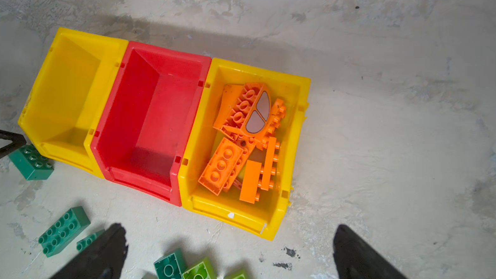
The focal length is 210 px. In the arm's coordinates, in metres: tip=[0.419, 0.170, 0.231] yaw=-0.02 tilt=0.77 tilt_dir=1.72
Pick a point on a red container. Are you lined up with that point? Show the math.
Red container: pixel (143, 129)
Going straight down, the gripper lands at: (251, 206)
Error right in the picture ≈ -0.168 m
Error up in the picture ≈ 0.106 m
Picture right, in the arm's axes = (cos(yaw), sin(yaw)) = (cos(-0.02), sin(-0.02)) = (1.000, -0.020)
Picture up, in the arm's axes = (-sin(yaw), cos(yaw)) = (0.020, 1.000)
Move = error right × picture right + error up × picture up = -0.168 × (1.000, -0.020) + 0.106 × (0.020, 1.000) = (-0.166, 0.109) m
New position = tip + move = (0.419, 0.170) + (-0.166, 0.109) = (0.253, 0.279) m
Distance to move = √((-0.166)² + 0.109²) = 0.199 m
Lined up (within 0.02 m)? 0.199 ≥ 0.02, so no
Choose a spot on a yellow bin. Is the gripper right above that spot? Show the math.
Yellow bin: pixel (259, 217)
Going straight down, the gripper lands at: (251, 206)
Error right in the picture ≈ 0.010 m
Error up in the picture ≈ -0.011 m
Picture right, in the arm's axes = (cos(yaw), sin(yaw)) = (cos(-0.02), sin(-0.02)) = (1.000, -0.020)
Picture up, in the arm's axes = (-sin(yaw), cos(yaw)) = (0.020, 1.000)
Move = error right × picture right + error up × picture up = 0.010 × (1.000, -0.020) + (-0.011) × (0.020, 1.000) = (0.010, -0.011) m
New position = tip + move = (0.419, 0.170) + (0.010, -0.011) = (0.429, 0.159) m
Distance to move = √(0.010² + (-0.011)²) = 0.015 m
Lined up (within 0.02 m)? 0.015 < 0.02, so yes
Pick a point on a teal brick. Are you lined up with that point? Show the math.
Teal brick: pixel (55, 238)
Going straight down, the gripper lands at: (251, 206)
Error right in the picture ≈ -0.282 m
Error up in the picture ≈ -0.043 m
Picture right, in the arm's axes = (cos(yaw), sin(yaw)) = (cos(-0.02), sin(-0.02)) = (1.000, -0.020)
Picture up, in the arm's axes = (-sin(yaw), cos(yaw)) = (0.020, 1.000)
Move = error right × picture right + error up × picture up = -0.282 × (1.000, -0.020) + (-0.043) × (0.020, 1.000) = (-0.283, -0.037) m
New position = tip + move = (0.419, 0.170) + (-0.283, -0.037) = (0.136, 0.133) m
Distance to move = √((-0.283)² + (-0.037)²) = 0.285 m
Lined up (within 0.02 m)? 0.285 ≥ 0.02, so no
